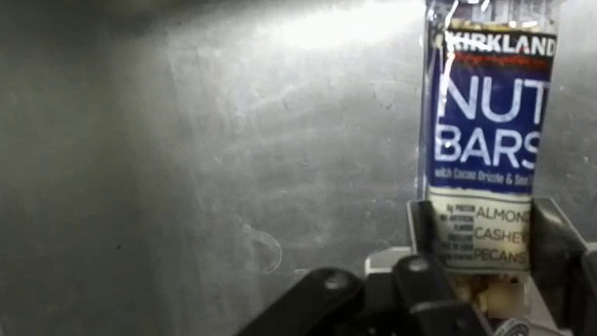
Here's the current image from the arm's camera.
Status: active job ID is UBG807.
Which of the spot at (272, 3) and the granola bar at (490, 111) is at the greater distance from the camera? spot at (272, 3)
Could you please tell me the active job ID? The active job ID is UBG807.
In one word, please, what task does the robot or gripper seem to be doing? Grasping
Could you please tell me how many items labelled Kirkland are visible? Just one.
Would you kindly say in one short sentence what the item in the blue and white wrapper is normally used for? It is normally eaten as a snack.
